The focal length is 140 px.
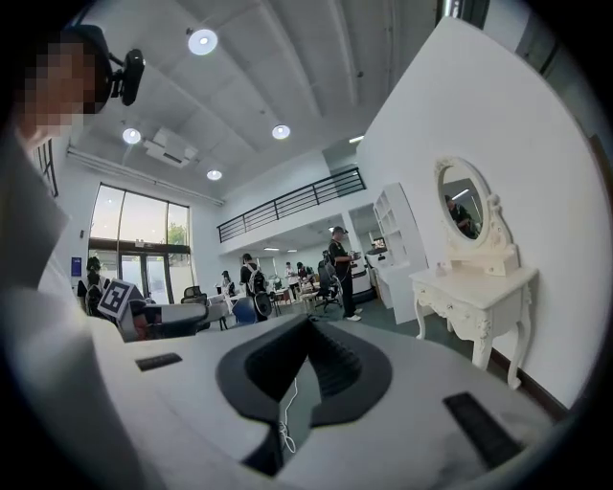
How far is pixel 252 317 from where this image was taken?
2.087 meters

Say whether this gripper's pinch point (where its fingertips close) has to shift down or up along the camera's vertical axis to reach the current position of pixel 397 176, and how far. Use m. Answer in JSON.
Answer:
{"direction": "up", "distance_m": 1.000}

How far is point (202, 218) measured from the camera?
16.979ft

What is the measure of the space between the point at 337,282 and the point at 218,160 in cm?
563.6

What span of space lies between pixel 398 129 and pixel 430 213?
989 millimetres

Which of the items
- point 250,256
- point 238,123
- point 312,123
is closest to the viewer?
point 250,256

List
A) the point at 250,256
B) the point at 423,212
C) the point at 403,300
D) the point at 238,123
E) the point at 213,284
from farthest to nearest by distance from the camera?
the point at 213,284 > the point at 238,123 > the point at 250,256 > the point at 403,300 > the point at 423,212

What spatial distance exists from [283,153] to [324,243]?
3.947 metres

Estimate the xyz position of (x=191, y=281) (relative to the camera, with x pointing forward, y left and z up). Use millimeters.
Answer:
(4357, 4246, -1409)

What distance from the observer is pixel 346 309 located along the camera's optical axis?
7.683 ft

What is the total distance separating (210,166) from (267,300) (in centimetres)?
524.7

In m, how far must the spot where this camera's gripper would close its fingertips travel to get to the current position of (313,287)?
3.531

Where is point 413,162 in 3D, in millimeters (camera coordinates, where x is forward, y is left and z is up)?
(1206, -1129, 866)

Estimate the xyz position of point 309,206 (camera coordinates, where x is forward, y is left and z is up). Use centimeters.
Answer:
(454.4, -9.3, 120.2)

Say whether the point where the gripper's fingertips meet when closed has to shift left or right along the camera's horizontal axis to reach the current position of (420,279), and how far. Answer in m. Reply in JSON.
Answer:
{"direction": "right", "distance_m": 0.940}

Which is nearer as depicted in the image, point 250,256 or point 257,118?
point 250,256

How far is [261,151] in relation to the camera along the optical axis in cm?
458.9

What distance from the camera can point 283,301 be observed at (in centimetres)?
452.0

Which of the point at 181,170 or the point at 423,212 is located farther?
the point at 181,170

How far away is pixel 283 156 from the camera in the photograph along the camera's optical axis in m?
4.867

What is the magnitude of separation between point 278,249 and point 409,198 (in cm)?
514.1

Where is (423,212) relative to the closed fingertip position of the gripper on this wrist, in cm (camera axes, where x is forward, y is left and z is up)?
(128.1, -136.4, 40.9)

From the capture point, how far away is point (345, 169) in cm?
462.6

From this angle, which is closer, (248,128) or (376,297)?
(376,297)

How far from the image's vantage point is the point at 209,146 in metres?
3.722

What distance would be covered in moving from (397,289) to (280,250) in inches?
198.05

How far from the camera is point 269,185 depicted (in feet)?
16.671
